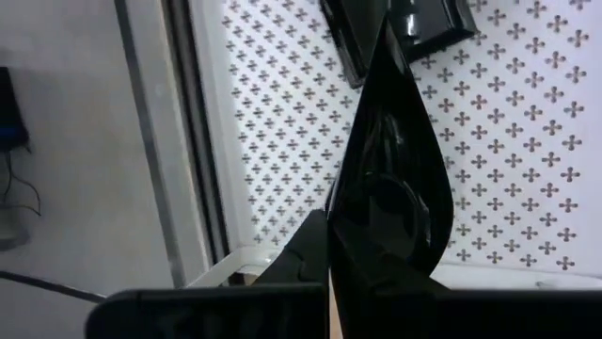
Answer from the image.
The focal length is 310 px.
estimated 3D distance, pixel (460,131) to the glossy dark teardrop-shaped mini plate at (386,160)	8 cm.
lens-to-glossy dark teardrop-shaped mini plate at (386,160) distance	12 cm.
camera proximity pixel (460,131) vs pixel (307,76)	Pixel (460,131).
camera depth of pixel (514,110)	15 cm.
